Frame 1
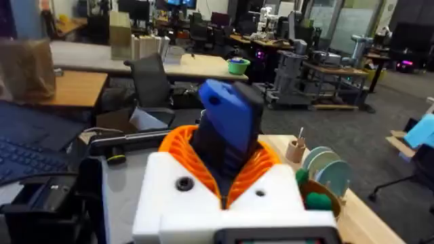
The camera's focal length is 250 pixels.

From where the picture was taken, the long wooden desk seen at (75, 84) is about 1.53 m away.
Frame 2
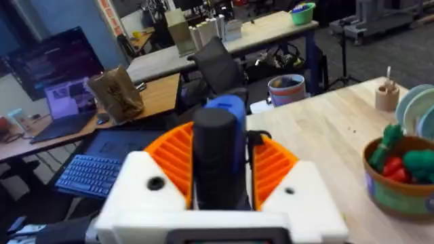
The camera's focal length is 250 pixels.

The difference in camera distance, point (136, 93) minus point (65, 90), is -0.28 m.
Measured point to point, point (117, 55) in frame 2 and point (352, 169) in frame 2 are 2.97 m apart.
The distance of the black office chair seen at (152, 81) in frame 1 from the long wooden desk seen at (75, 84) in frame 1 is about 0.48 m.
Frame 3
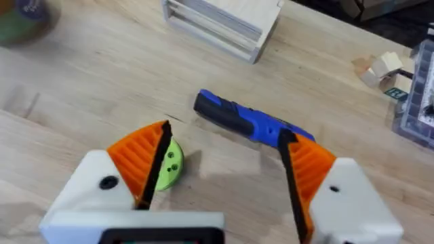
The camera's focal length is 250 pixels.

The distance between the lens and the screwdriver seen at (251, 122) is 0.37 m.
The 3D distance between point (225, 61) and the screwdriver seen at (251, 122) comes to 0.14 m.
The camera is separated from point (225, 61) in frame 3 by 0.45 m.
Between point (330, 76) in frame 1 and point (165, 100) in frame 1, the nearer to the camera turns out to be point (165, 100) in frame 1.
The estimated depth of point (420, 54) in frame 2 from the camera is 2.72 m.
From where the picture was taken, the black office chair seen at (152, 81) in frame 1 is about 1.75 m away.
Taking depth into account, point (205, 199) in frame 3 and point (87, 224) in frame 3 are 0.29 m apart.
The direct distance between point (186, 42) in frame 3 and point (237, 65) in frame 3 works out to 0.10 m.
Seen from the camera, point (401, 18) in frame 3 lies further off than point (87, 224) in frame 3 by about 1.53 m.
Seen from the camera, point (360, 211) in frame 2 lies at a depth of 0.49 m.
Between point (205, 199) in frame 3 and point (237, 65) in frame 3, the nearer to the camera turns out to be point (205, 199) in frame 3.
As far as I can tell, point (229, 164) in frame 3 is 0.40 m from the camera.
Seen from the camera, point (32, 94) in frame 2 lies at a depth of 1.83 m.
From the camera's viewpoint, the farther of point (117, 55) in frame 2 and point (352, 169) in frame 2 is point (117, 55) in frame 2.
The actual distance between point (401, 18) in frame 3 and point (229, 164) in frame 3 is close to 1.87 m.
